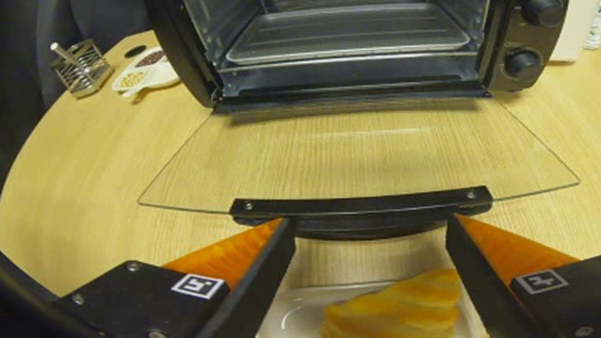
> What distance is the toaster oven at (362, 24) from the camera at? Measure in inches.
12.3in.
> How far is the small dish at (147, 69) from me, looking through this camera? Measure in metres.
0.487m.
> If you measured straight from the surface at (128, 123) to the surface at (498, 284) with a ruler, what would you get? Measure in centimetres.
43.6cm.
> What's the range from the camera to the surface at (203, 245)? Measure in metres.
0.243m.
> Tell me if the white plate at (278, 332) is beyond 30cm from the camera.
No.
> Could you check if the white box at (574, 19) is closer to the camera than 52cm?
Yes.
